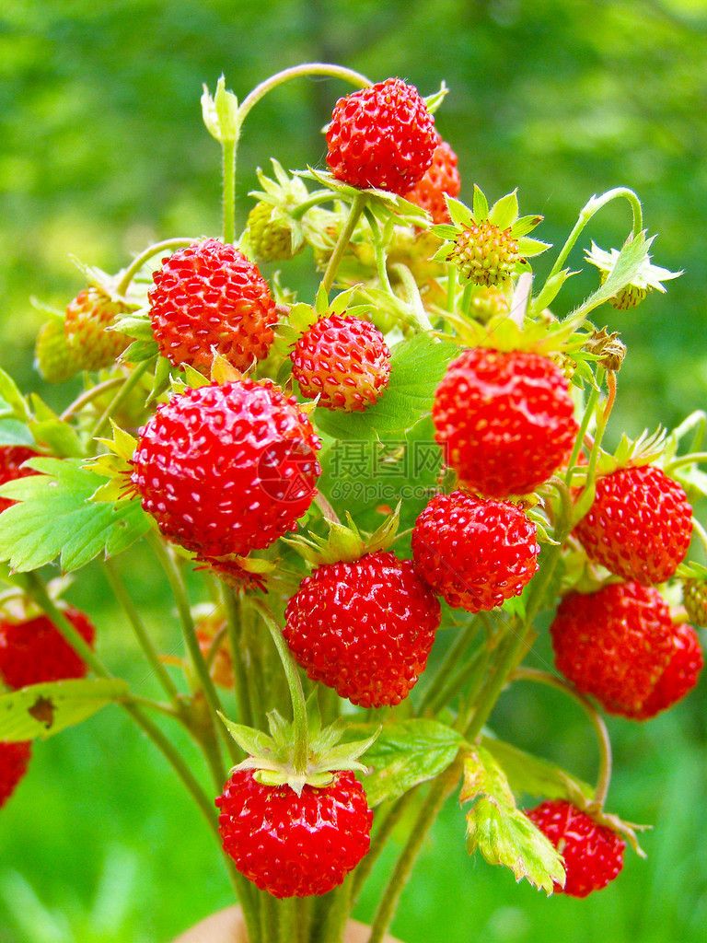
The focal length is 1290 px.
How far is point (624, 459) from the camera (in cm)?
12.5
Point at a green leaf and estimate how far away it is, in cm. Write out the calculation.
Position in the image: (504, 826)
Edge pixels: (465, 760), (550, 892)
Size in the image = sqrt((550 - 465)^2 + (892 - 760)^2) = 157 px
True size ≈ 1.5 cm
Depth = focal length * true size / size in the image = 1290 * 1.5 / 157 = 12.3 cm
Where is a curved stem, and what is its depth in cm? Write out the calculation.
Position in the image: (589, 714)
Edge pixels: (534, 668), (608, 790)
Size in the image = sqrt((608 - 534)^2 + (790 - 668)^2) = 143 px
True size ≈ 1.5 cm
Depth = focal length * true size / size in the image = 1290 * 1.5 / 143 = 13.5 cm
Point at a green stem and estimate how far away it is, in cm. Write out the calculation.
Position in the image: (290, 684)
Edge pixels: (264, 603), (304, 772)
Size in the image = sqrt((304 - 264)^2 + (772 - 603)^2) = 174 px
True size ≈ 1.5 cm
Depth = focal length * true size / size in the image = 1290 * 1.5 / 174 = 11.1 cm
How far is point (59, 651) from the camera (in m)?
0.15
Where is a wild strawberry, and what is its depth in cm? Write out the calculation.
Position in the image: (226, 468)
Edge pixels: (142, 498), (315, 436)
Size in the image = sqrt((315 - 142)^2 + (498 - 436)^2) = 184 px
True size ≈ 1.4 cm
Depth = focal length * true size / size in the image = 1290 * 1.4 / 184 = 9.8 cm
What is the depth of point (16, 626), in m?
0.15
